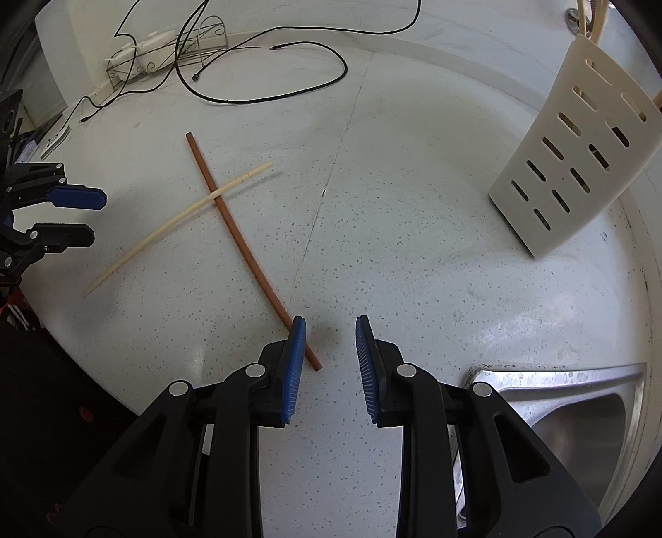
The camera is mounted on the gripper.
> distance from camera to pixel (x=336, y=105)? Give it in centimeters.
23.7 centimetres.
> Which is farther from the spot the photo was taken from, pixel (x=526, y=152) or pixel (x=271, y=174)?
Pixel (x=271, y=174).
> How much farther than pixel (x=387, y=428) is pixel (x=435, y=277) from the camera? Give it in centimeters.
3.9 centimetres.
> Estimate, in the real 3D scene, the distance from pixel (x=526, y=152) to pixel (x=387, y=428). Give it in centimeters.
20.1 centimetres.
